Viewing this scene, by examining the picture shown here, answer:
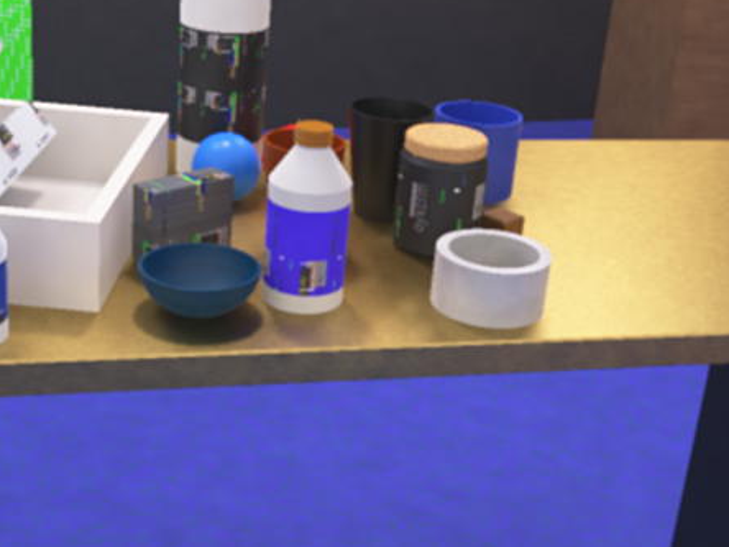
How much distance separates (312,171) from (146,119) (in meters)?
0.30

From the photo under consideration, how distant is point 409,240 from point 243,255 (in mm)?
179

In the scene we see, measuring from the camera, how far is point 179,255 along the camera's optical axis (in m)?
1.03

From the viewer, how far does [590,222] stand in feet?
4.16

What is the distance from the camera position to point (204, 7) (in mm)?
1213

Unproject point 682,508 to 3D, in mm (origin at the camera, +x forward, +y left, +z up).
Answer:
(1821, -452, -334)

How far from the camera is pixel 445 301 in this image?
103.1 centimetres

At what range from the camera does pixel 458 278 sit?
3.329 feet

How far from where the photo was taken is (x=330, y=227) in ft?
3.25

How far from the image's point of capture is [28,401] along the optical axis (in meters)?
2.21

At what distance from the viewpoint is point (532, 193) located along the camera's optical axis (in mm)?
1339

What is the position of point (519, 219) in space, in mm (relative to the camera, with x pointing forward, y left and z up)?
(1174, -143, 50)

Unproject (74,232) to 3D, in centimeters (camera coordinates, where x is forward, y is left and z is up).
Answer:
(95.8, 22.0, 3.1)

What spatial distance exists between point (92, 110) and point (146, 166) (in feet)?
0.41

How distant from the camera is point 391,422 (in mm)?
2253
